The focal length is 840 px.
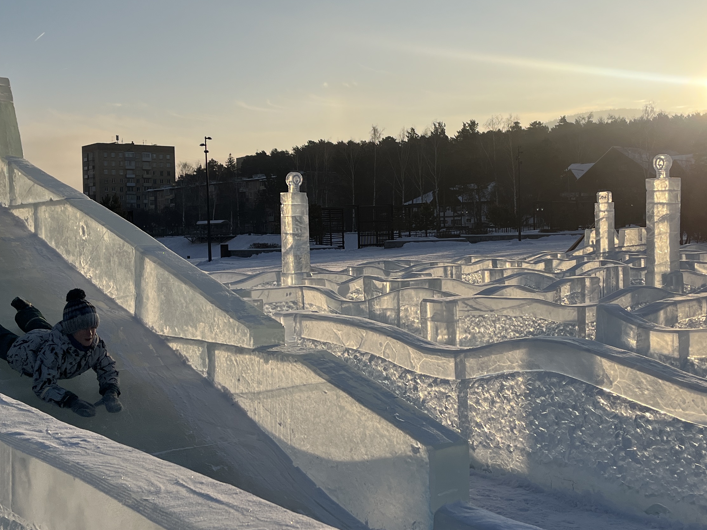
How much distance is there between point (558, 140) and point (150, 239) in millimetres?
71309

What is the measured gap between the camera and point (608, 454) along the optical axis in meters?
7.13

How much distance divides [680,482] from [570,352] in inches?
54.3

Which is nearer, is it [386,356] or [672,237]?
[386,356]

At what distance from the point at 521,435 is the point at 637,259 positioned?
1147 centimetres

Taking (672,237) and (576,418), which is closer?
(576,418)

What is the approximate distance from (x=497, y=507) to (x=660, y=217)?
8775 millimetres

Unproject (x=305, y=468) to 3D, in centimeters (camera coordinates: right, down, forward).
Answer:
(-34, 145, 600)

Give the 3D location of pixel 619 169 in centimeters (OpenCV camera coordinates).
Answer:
(1748, -628, 5517)

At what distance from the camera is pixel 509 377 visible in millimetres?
7906

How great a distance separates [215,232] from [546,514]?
50.9m

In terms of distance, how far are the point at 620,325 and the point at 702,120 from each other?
76127mm

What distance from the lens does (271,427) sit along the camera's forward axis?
6358 millimetres

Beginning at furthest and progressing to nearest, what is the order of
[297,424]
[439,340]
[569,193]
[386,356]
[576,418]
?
[569,193]
[439,340]
[386,356]
[576,418]
[297,424]

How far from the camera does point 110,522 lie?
2734mm

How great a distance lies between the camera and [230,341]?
6.96m

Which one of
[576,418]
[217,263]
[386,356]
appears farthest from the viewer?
[217,263]

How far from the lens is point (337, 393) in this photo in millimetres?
5671

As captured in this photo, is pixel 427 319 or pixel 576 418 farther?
pixel 427 319

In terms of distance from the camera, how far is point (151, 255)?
8.09m

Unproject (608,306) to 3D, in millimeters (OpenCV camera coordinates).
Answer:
(2702, 442, 8914)

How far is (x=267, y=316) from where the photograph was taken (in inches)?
277

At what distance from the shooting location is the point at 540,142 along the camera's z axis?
230ft
